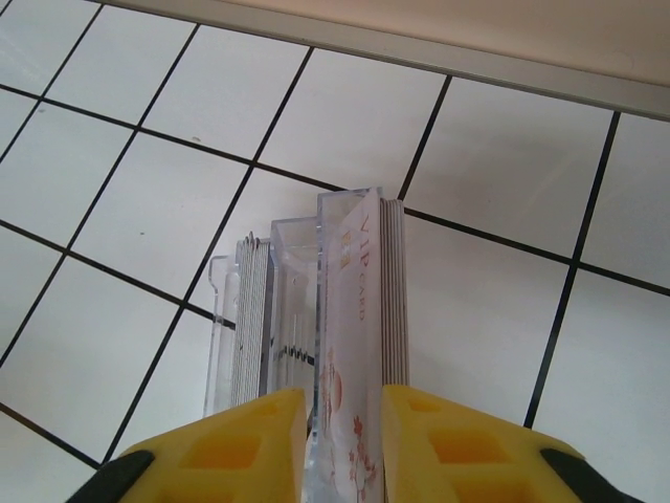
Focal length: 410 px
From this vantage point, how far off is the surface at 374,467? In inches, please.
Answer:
4.0 in
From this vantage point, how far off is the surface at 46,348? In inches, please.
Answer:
10.2 in
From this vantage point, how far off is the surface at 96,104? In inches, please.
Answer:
12.4 in
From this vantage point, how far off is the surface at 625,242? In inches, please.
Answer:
8.5 in
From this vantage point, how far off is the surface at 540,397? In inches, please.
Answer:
7.9 in
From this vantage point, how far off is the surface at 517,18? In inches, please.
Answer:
9.8 in
